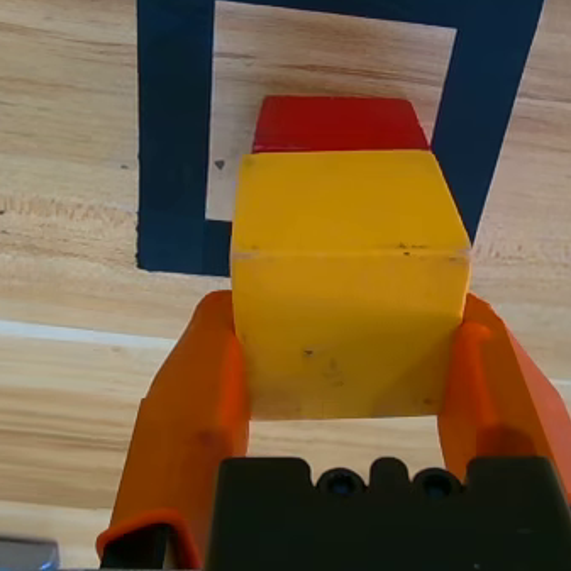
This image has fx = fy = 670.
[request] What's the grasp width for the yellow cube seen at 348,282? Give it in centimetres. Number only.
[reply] 4.2
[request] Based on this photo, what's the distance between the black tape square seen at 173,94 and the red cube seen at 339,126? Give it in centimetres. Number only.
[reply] 5.0
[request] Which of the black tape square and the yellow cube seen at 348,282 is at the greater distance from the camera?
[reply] black tape square
